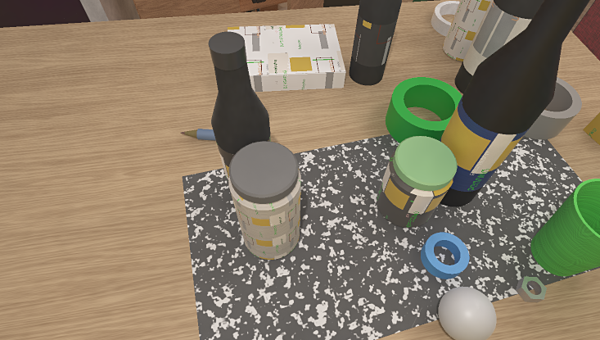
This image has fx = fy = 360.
Point 489,190 and the jar located at 267,197 sit about three hundred forty-four millimetres from each other.
Between the nut located at 536,287 and the jar located at 267,197, the lens is nearest to the jar.
Weighing point 512,229 against point 466,35 for camera distance, the nearer is point 512,229.
From point 306,228 to the nut located at 536,287 it is two hundred eighty-one millimetres.
Between point 512,229 and point 409,10, the distance is five hundred six millimetres.
